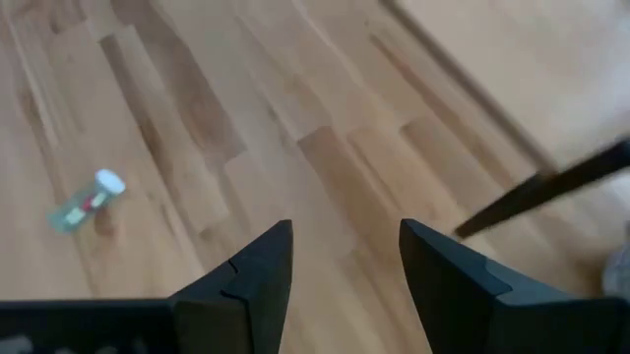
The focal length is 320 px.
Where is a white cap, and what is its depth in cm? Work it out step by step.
Position in the image: (108, 178)
Endpoints: (99, 170), (121, 192)
Size in pixels = sqrt((121 - 99)^2 + (192 - 170)^2) = 31 px
Actual size ≈ 2.8 cm
Distance = focal length * actual size / size in pixels = 320 * 2.8 / 31 = 28.9 cm
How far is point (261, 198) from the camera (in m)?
0.300
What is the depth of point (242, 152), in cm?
31.7
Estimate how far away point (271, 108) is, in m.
0.333
